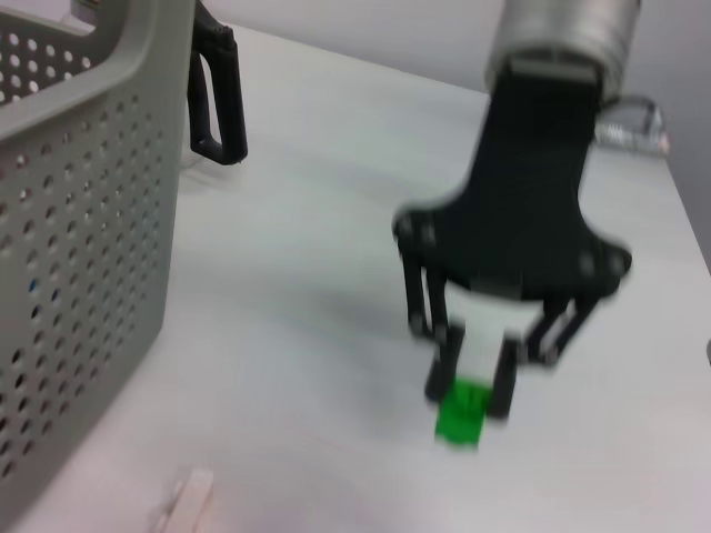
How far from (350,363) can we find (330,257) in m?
0.103

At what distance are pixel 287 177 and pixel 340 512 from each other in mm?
303

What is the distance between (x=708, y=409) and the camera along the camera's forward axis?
38.0cm

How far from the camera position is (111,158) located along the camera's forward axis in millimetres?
230

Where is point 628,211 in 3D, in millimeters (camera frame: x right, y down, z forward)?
(244, -52, 596)

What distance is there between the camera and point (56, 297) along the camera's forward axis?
0.727 ft

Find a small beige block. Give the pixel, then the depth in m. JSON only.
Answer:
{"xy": [183, 505], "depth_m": 0.261}

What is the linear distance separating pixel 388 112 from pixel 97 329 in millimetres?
487

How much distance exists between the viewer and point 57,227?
0.209 metres

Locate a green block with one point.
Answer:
[461, 414]

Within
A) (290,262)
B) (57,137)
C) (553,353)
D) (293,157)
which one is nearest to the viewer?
(57,137)

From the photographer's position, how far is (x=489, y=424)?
1.103ft

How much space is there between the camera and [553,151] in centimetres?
27.1

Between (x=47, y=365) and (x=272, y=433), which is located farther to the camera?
(x=272, y=433)

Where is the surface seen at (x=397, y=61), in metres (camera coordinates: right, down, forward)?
(0.060, -0.258, 0.836)

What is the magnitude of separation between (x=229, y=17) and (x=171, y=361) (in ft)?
2.077

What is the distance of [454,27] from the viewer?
803mm

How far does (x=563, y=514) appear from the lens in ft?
0.980

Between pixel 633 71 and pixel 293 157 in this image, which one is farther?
pixel 633 71
